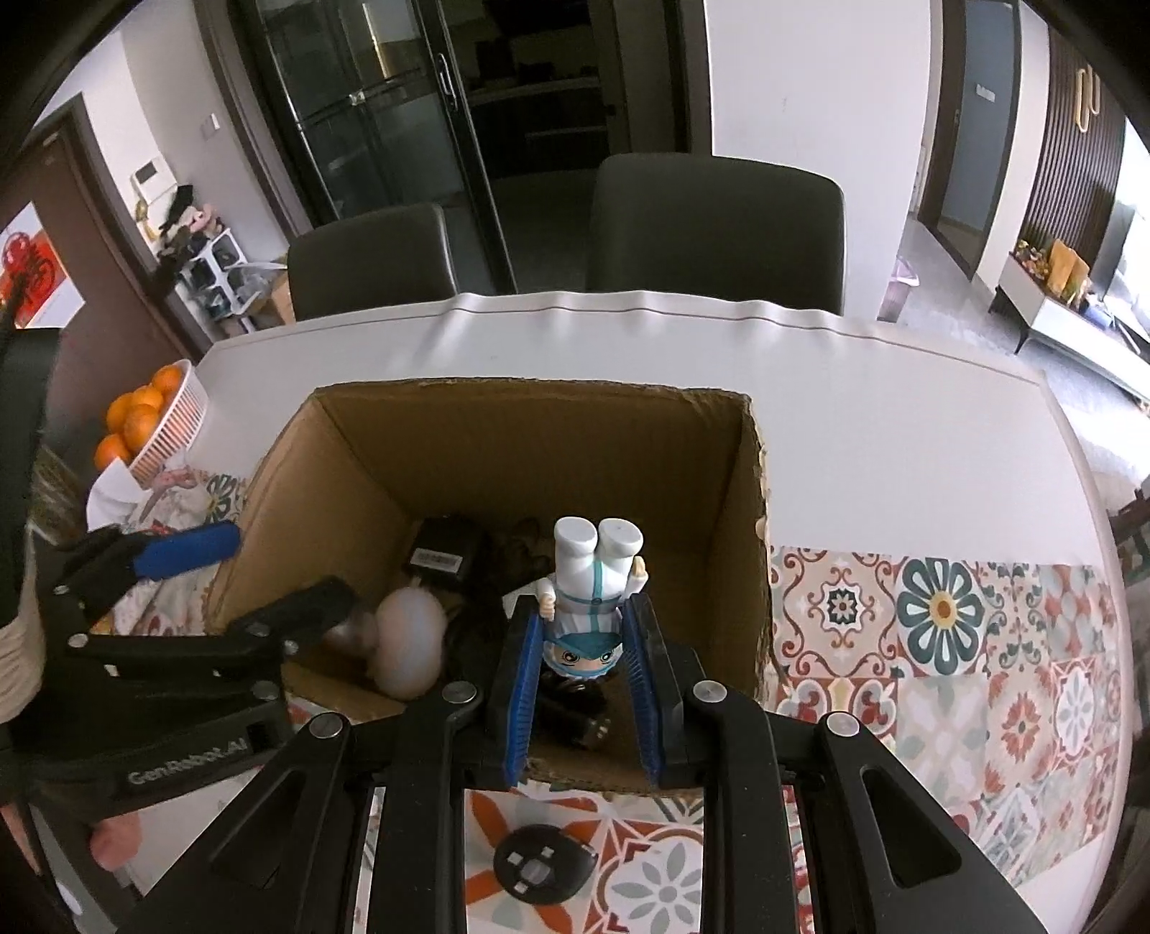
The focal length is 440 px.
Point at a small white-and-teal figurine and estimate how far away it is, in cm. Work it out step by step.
Pixel: (601, 569)
Endpoints: (560, 673), (613, 518)
Size in the image = √((613 − 560)² + (673 − 518)²) = 164 px
Physical size ≈ 4.7 cm
Distance from the camera = focal length × physical size ÷ size in the image = 440 × 4.7 ÷ 164 = 12.6 cm
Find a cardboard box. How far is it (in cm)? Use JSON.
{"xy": [369, 458], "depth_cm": 26.3}
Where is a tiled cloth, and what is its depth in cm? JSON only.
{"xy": [872, 630], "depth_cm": 24.6}
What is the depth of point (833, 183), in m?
0.428
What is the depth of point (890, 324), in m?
0.399
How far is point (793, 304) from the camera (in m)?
0.543
